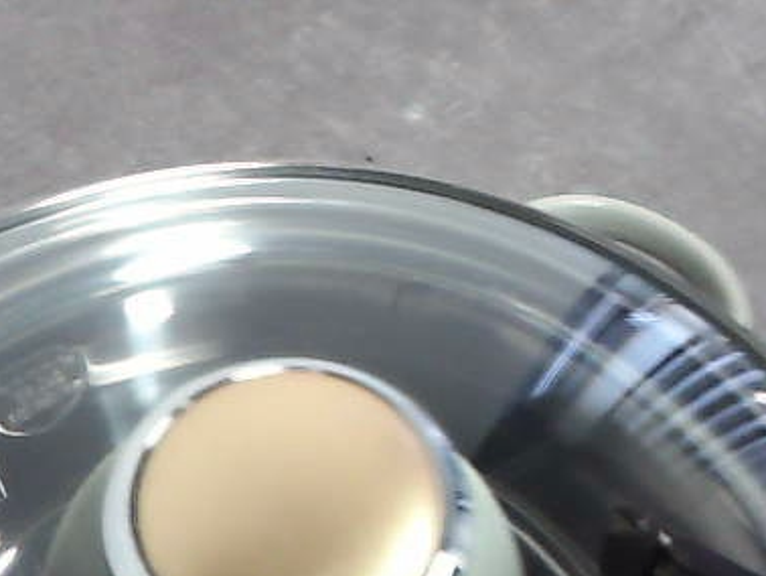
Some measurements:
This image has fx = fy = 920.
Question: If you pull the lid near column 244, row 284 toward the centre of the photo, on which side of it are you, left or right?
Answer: Right.

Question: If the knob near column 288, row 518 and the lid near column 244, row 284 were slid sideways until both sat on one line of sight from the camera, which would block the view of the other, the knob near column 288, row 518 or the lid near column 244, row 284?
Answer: The knob.

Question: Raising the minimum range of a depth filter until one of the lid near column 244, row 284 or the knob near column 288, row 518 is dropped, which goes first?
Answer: The knob.

